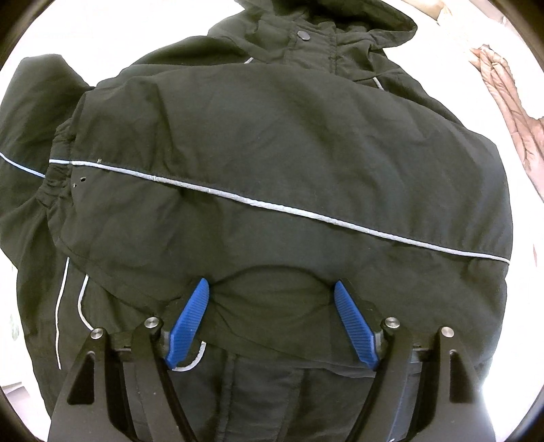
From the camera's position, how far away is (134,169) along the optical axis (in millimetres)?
121

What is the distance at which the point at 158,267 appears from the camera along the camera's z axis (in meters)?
0.112

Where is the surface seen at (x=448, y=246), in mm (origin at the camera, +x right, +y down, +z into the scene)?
(140, 17, 120)

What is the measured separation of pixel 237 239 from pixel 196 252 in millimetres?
26

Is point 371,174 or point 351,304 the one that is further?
point 371,174

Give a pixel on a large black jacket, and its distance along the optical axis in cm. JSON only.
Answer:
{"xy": [289, 163], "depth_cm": 12.0}

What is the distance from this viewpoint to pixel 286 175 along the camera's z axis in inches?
4.68

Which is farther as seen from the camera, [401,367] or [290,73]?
[290,73]

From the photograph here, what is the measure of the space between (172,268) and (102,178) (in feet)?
0.303

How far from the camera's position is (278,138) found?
12.1 cm

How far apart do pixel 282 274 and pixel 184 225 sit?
6.4 centimetres

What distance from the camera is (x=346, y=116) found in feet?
0.399

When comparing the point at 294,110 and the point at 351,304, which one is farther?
the point at 294,110

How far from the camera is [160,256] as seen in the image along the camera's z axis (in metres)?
0.113

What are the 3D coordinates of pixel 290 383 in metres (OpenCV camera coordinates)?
(0.011, 0.100, 0.103)

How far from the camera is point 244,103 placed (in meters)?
0.121

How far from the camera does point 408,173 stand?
4.89 inches

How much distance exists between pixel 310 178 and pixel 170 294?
0.108 metres
